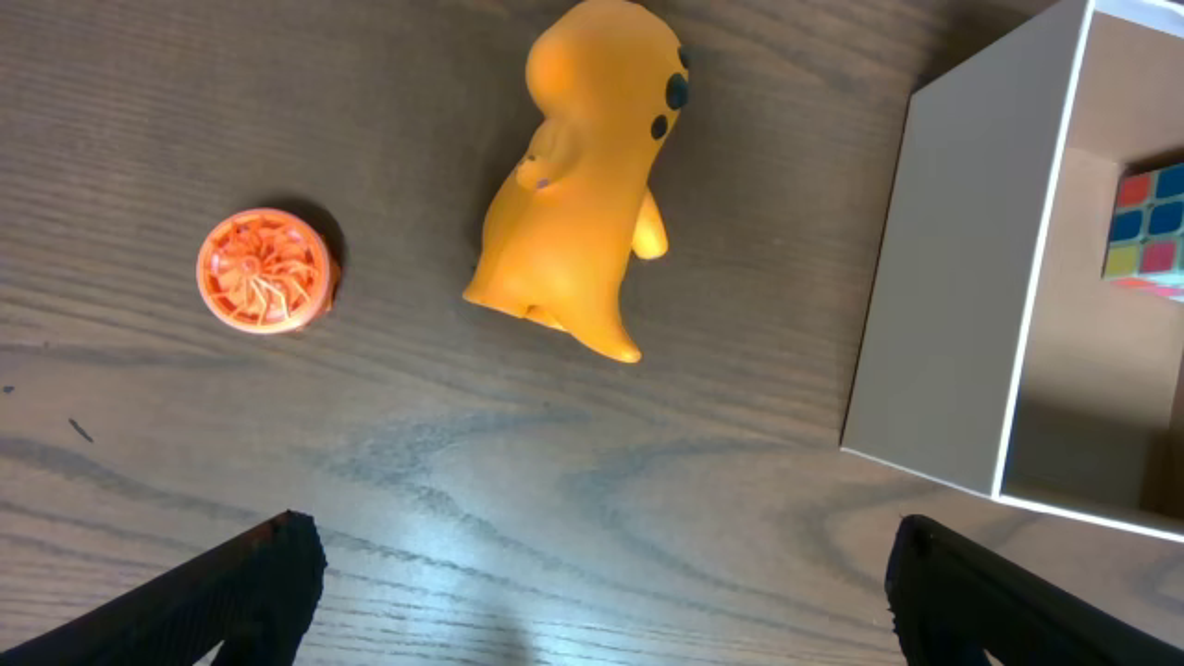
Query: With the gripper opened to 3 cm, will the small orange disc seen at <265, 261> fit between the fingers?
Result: no
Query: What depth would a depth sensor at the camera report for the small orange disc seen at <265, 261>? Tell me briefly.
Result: Looks like 24.5 cm.
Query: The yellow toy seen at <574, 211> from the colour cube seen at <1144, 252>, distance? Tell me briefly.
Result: It's about 29.1 cm.
